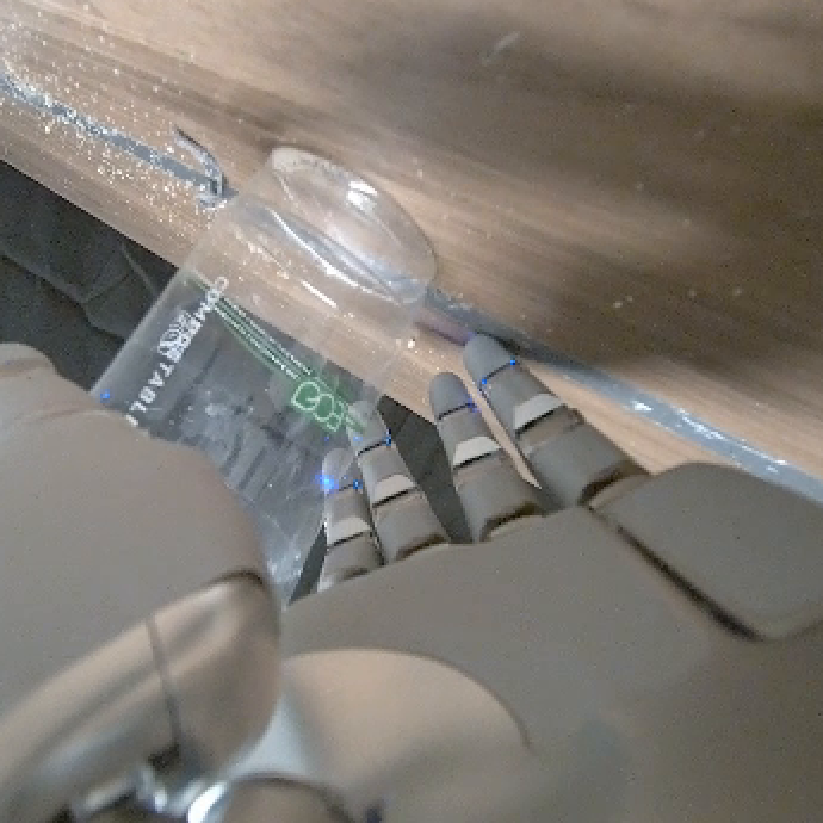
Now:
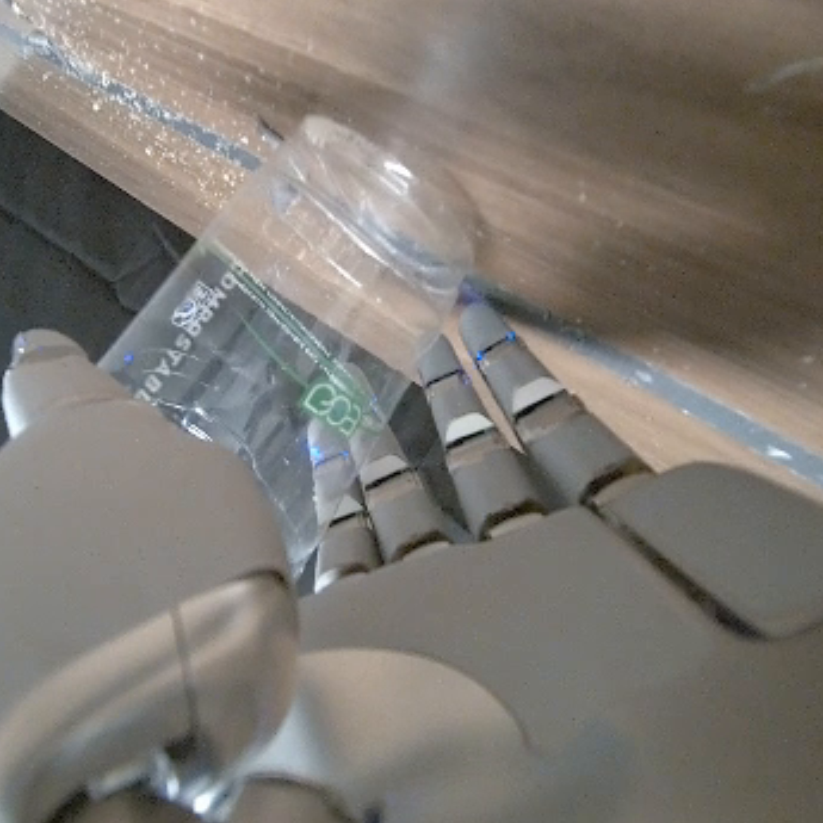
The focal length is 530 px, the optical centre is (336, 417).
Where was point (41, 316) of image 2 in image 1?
[14, 338]
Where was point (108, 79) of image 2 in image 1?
[51, 101]
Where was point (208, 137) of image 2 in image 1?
[142, 149]
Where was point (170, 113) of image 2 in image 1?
[107, 129]
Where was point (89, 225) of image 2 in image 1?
[58, 249]
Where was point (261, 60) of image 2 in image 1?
[161, 71]
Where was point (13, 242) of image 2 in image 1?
out of view
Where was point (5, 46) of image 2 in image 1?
out of view
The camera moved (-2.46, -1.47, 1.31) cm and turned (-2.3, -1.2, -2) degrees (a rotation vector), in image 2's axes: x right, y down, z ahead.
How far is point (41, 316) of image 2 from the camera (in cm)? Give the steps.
Same point in image 1: (14, 338)
Lens distortion: small, but non-square pixels can throw off triangulation
Depth ≈ 65.3 cm
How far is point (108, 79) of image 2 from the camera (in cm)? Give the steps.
Same point in image 1: (51, 101)
Lens distortion: small, but non-square pixels can throw off triangulation
Depth ≈ 23.8 cm
